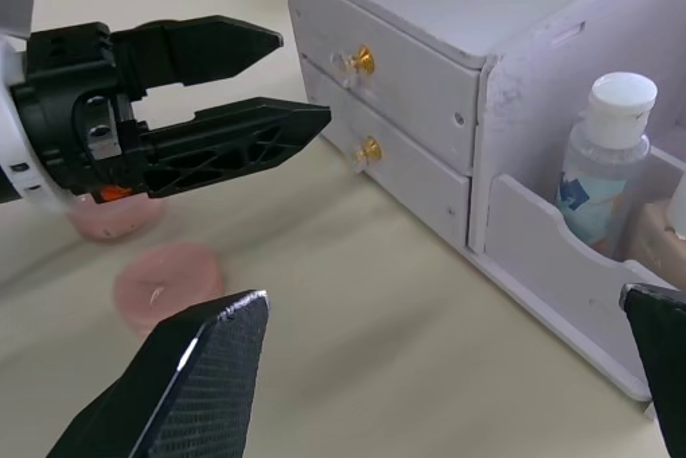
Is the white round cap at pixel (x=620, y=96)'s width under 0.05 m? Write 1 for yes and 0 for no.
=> 1
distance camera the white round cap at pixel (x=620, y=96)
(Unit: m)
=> 0.193 m
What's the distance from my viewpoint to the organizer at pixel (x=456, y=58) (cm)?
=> 20.6 cm
